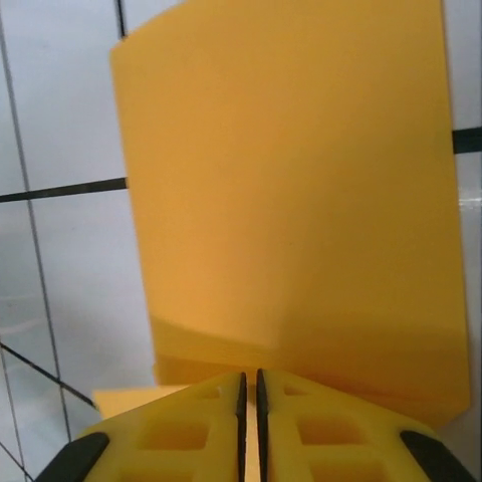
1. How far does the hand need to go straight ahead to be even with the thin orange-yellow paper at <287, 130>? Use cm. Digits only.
2.3
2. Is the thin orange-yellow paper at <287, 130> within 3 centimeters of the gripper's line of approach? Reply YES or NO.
NO
